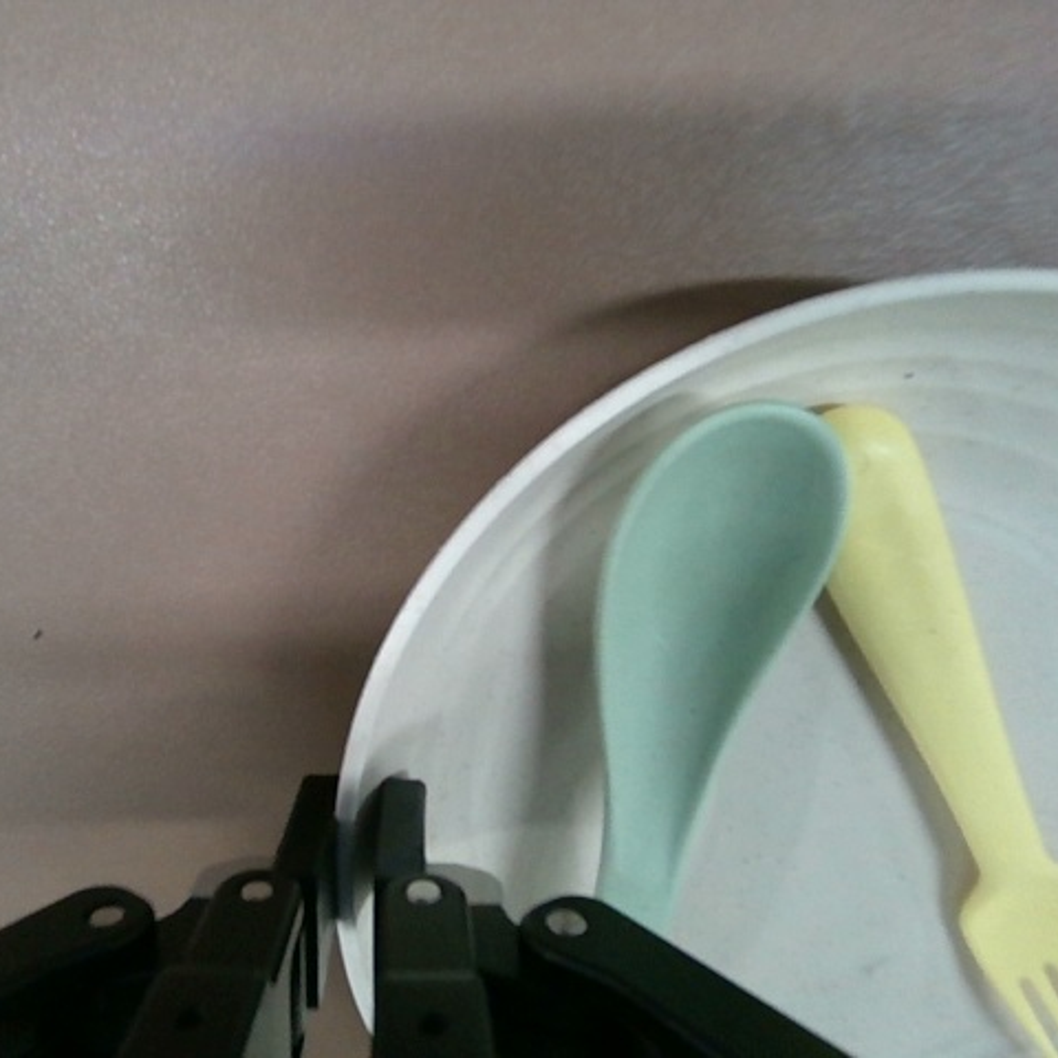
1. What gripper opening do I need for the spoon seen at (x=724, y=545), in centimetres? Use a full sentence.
From the image, the width of the spoon seen at (x=724, y=545) is estimated at 3.1 cm.
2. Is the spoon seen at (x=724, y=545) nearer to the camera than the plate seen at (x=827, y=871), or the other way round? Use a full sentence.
Between the plate seen at (x=827, y=871) and the spoon seen at (x=724, y=545), the one more in the foreground is the spoon.
